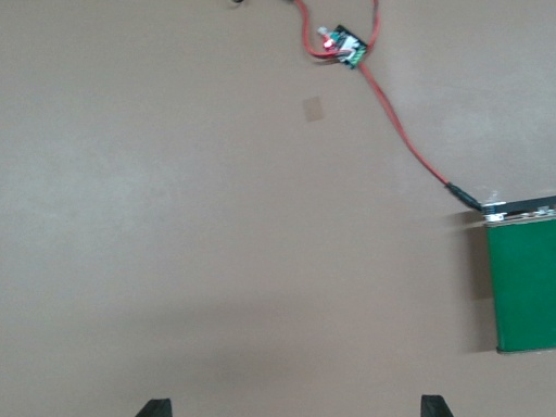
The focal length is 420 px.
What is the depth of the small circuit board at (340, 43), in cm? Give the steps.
Actual size ≈ 6.6 cm
Edge pixels: (321, 28), (361, 59)
Apparent size = √((361 − 321)² + (59 − 28)²) = 51 px
Distance = focal length × actual size / apparent size = 420 × 6.6 / 51 = 54.4 cm
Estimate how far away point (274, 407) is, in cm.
59.3
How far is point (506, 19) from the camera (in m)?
0.52
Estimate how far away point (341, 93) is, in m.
0.54
